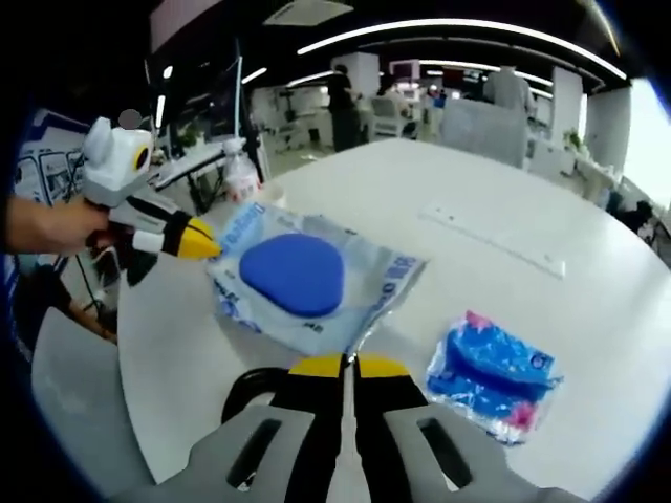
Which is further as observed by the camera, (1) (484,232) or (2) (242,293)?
(1) (484,232)

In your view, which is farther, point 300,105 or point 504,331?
point 300,105

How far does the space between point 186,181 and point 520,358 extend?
195.5 centimetres

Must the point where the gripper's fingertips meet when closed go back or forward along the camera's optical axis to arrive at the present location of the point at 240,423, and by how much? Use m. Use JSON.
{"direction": "back", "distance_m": 0.080}

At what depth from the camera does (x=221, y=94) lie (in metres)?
0.487

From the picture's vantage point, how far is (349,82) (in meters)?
2.731

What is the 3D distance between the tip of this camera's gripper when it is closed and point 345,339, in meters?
0.016

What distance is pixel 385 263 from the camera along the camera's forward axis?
173 mm

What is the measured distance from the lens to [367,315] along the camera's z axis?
14.5 cm

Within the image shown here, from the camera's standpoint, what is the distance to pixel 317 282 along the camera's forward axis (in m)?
0.175

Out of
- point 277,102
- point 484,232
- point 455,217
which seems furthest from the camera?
point 277,102

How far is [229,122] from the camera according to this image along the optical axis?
47.7 centimetres

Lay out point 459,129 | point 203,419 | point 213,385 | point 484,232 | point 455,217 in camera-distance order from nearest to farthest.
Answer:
point 203,419
point 213,385
point 484,232
point 455,217
point 459,129

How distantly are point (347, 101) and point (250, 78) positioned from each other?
2960 mm

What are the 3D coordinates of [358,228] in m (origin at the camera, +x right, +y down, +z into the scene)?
(0.020, -0.044, 0.370)

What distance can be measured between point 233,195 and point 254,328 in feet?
0.887

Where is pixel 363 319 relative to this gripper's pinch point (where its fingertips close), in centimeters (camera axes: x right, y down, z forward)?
(0.0, -1.3, 1.7)

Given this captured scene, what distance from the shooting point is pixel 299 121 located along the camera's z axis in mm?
4030

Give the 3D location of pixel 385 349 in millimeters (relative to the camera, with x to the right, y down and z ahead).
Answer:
(39, 93, 205)

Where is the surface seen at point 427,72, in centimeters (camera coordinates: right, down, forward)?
(175.5, -394.7, 334.6)

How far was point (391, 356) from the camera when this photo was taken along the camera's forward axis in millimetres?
198

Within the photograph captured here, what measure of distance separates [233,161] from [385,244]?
0.928ft

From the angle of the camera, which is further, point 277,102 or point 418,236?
point 277,102

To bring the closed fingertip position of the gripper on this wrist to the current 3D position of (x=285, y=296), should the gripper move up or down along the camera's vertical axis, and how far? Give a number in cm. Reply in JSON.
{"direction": "up", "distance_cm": 2.3}

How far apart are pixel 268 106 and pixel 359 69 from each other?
7.105ft

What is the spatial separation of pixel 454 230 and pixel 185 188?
5.917ft

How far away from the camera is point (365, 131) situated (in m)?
3.268
